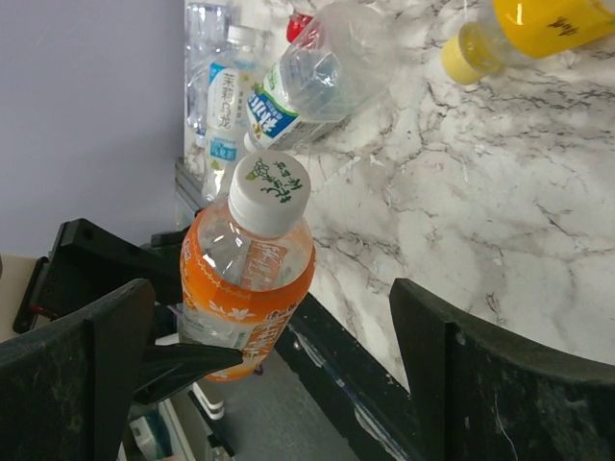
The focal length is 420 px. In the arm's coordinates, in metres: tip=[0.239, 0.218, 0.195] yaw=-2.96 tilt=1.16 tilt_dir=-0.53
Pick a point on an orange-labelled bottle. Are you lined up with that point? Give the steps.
Orange-labelled bottle: pixel (247, 252)
Going straight down, the gripper lands at: (547, 225)
Gap right in the picture ≈ -0.025 m
Gap up in the picture ≈ 0.006 m (measured in the arm's xy plane; from this camera angle, the point appears below the landing spot)
Picture right, in the arm's axes = (cos(yaw), sin(yaw)) = (cos(-2.96), sin(-2.96)) = (-0.984, -0.181)
Picture up, in the arm's axes = (-sin(yaw), cos(yaw)) = (0.181, -0.984)
Move = gap right × picture right + gap up × picture up = -0.025 × (-0.984, -0.181) + 0.006 × (0.181, -0.984) = (0.026, -0.001) m
Target = tip + move = (0.239, 0.218) + (0.026, -0.001) = (0.265, 0.217) m
Distance to move = √(0.026² + (-0.001)²) = 0.026 m
Lined up (within 0.02 m)? 0.026 ≥ 0.02, so no
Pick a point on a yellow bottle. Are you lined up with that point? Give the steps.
Yellow bottle: pixel (521, 31)
Going straight down, the gripper lands at: (547, 225)
Gap right in the picture ≈ 0.000 m
Gap up in the picture ≈ 0.099 m
Picture right, in the arm's axes = (cos(yaw), sin(yaw)) = (cos(-2.96), sin(-2.96)) = (-0.984, -0.181)
Picture up, in the arm's axes = (-sin(yaw), cos(yaw)) = (0.181, -0.984)
Move = gap right × picture right + gap up × picture up = 0.000 × (-0.984, -0.181) + 0.099 × (0.181, -0.984) = (0.018, -0.097) m
Target = tip + move = (0.239, 0.218) + (0.018, -0.097) = (0.257, 0.121) m
Distance to move = √(0.018² + (-0.097)²) = 0.099 m
Lined up (within 0.02 m)? 0.099 ≥ 0.02, so no
